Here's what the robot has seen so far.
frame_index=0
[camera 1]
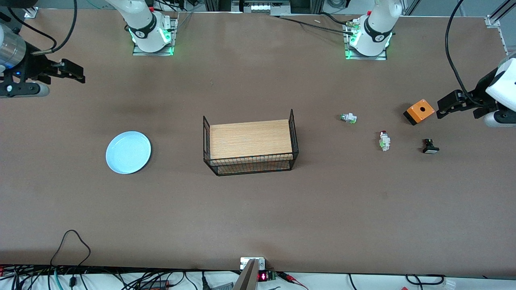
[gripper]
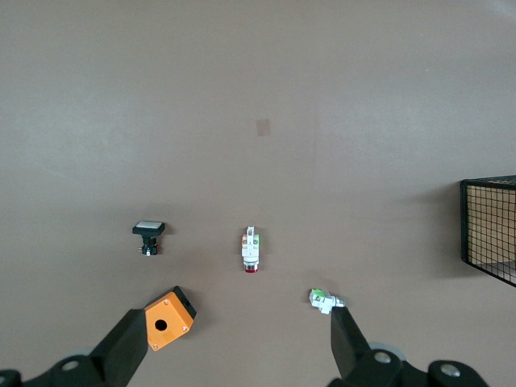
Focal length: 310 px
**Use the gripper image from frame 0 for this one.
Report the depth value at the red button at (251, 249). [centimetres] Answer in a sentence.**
The red button at (251, 249) has a depth from the camera of 56.0 cm.

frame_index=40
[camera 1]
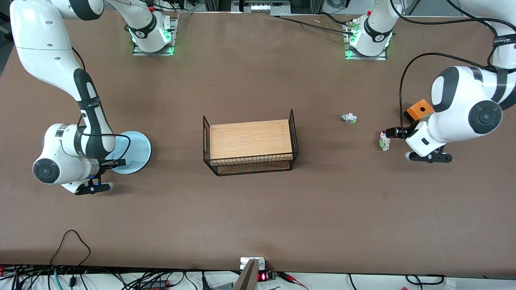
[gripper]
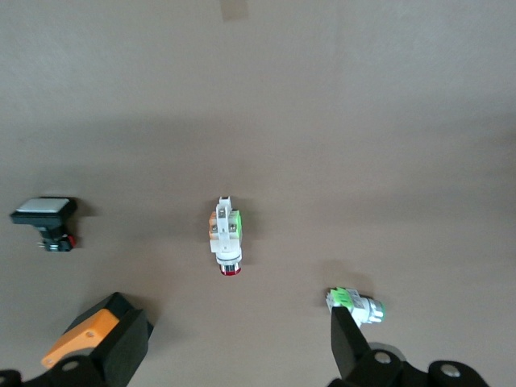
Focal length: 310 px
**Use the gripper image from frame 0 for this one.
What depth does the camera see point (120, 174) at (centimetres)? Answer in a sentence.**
Point (120, 174) lies at roughly 58.4 cm from the camera.

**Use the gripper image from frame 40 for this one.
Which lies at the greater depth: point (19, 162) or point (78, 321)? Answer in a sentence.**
Of point (19, 162) and point (78, 321), the one with the larger depth is point (78, 321).

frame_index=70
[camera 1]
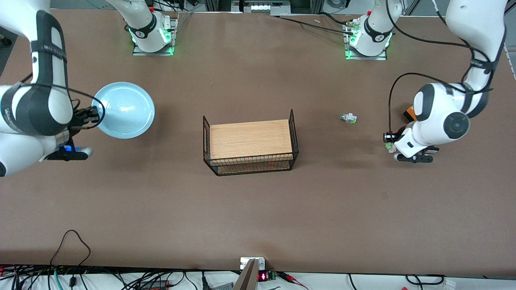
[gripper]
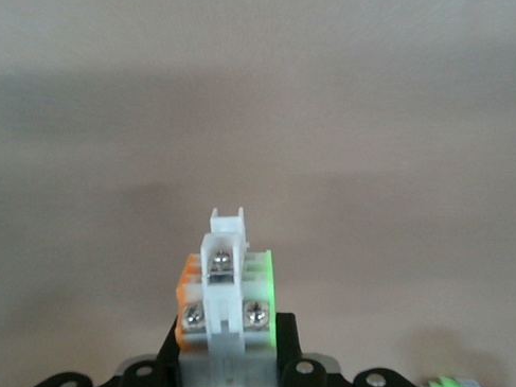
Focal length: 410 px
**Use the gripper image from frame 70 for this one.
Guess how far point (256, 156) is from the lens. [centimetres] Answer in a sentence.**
The depth at point (256, 156) is 20.4 cm.

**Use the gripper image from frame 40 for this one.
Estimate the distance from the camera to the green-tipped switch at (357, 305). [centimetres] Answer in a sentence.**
The green-tipped switch at (357, 305) has a depth from the camera of 35.4 cm.

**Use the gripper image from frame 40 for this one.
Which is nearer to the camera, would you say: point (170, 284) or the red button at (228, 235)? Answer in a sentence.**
For point (170, 284) versus the red button at (228, 235), closer to the camera is the red button at (228, 235).

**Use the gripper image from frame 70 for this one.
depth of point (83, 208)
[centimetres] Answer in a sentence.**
Measured from the camera, point (83, 208) is 21.2 cm away.

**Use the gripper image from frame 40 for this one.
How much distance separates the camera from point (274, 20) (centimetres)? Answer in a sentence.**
Looking through the camera, point (274, 20) is about 27.8 cm away.

